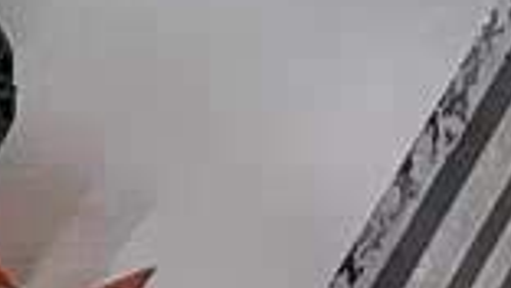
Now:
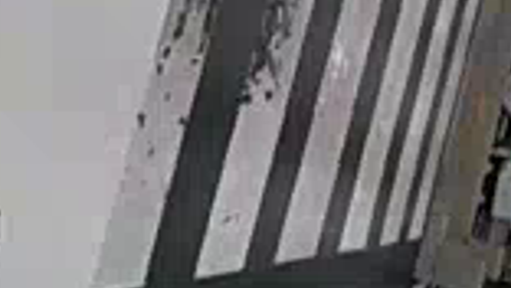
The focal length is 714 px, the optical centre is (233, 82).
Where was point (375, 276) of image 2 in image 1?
out of view
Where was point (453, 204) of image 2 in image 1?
out of view
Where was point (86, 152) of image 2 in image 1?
out of view
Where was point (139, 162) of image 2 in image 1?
out of view
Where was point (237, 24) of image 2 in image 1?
hidden
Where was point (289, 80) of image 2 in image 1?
out of view
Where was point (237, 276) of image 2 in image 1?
out of view
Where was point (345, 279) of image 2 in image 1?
out of view
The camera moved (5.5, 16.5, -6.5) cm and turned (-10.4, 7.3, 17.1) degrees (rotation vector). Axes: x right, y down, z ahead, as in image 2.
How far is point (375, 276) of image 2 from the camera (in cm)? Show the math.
Same point in image 1: out of view, so can't triangulate
Depth ≈ 484.6 cm
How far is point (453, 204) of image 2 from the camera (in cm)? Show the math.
Same point in image 1: out of view, so can't triangulate
Depth ≈ 663.0 cm
